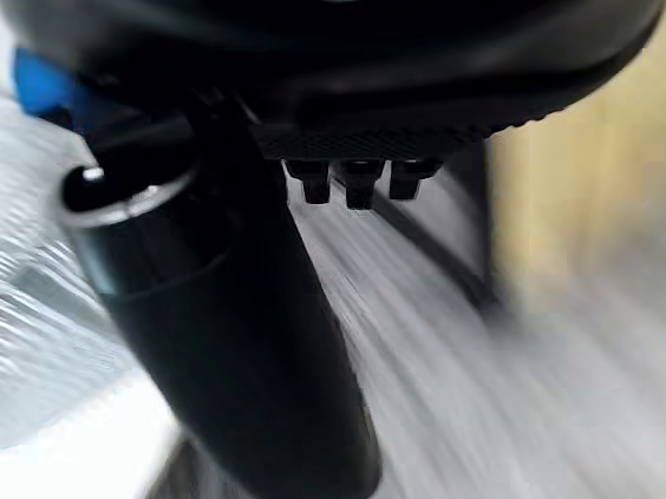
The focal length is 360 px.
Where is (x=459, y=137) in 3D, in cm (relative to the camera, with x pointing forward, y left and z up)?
(6.8, -2.4, 2.1)

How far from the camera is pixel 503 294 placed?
0.571 m

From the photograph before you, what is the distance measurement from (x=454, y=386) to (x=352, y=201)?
57.6 cm

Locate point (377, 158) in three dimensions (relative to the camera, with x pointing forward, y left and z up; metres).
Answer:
(0.080, -0.010, 0.020)

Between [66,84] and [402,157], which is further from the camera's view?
[402,157]

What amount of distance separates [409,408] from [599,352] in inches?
12.76

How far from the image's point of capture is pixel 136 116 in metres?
0.051

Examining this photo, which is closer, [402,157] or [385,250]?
[402,157]

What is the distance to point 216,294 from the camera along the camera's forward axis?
0.052 metres

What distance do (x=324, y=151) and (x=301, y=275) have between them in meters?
0.025

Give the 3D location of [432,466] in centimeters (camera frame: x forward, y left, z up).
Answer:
(55.4, -16.0, -34.9)

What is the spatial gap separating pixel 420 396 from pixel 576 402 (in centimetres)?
24.0

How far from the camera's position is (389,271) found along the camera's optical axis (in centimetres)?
82.5

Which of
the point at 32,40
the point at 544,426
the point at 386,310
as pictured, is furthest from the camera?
the point at 386,310

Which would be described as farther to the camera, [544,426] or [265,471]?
[544,426]

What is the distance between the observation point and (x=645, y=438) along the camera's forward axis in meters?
0.478

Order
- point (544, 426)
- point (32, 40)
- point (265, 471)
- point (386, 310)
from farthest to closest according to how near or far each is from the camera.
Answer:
1. point (386, 310)
2. point (544, 426)
3. point (265, 471)
4. point (32, 40)

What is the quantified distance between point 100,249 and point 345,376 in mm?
53

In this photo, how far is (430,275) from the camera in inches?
30.33

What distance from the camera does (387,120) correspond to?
6.0cm

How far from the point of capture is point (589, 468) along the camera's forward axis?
48.2 cm

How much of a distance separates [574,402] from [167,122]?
678 mm

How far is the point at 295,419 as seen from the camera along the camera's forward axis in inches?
2.65
